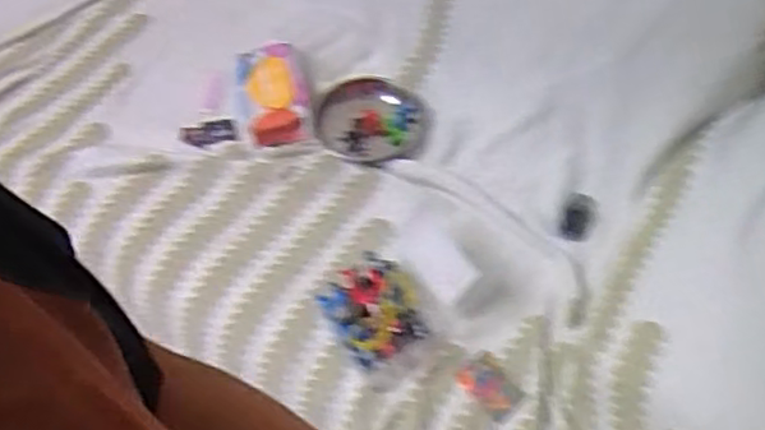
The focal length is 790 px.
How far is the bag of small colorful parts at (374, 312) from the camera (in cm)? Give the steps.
Edges: (338, 269), (402, 377)
Physical size ~ 17.4 cm
Apparent size = sqrt((402 - 338)**2 + (377 - 269)**2) = 126 px
Distance = focal length * physical size / apparent size = 790 * 17.4 / 126 = 109.1 cm
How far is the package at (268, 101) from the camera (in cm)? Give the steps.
Edges: (273, 42), (273, 147)
Physical size ~ 17.6 cm
Apparent size = 147 - 42 = 105 px
Distance = focal length * physical size / apparent size = 790 * 17.6 / 105 = 132.4 cm
